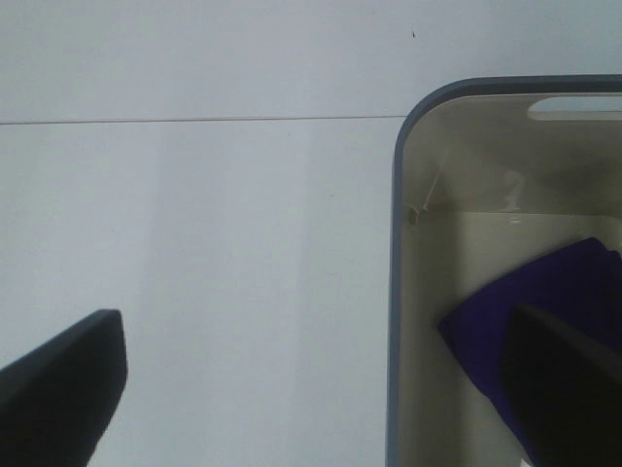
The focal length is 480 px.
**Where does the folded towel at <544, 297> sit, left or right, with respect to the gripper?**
right

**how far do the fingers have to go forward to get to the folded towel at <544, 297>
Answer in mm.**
about 274mm

